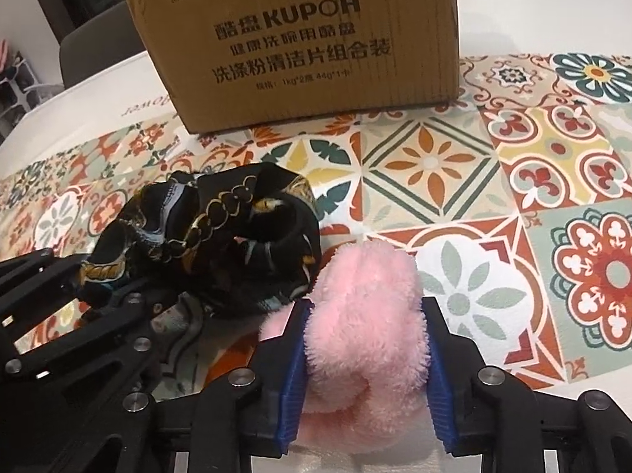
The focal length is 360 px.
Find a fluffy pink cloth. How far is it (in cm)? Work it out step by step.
Location: (366, 335)
Edges: (305, 342), (428, 351)
Apparent span = √((428 − 305)² + (351 − 342)²) = 123 px
Physical span ≈ 3.4 cm
Depth = focal length × physical span ÷ apparent span = 360 × 3.4 ÷ 123 = 10.0 cm
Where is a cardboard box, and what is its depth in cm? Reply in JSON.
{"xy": [328, 13], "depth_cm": 20.8}
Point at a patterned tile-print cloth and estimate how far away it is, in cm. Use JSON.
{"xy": [589, 212], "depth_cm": 18.5}
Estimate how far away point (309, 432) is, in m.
0.11
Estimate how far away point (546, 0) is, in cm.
40.0
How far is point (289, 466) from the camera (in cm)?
13.0
